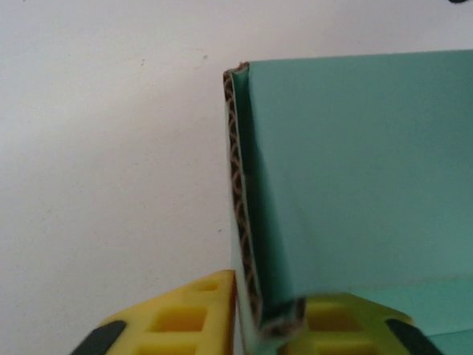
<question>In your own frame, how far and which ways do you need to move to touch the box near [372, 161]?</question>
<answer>Right: 0.02 metres, up: 0.04 metres, back: 0.01 metres.</answer>
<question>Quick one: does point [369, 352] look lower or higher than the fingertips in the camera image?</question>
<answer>Lower.</answer>
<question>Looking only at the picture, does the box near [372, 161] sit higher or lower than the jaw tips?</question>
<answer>Higher.</answer>
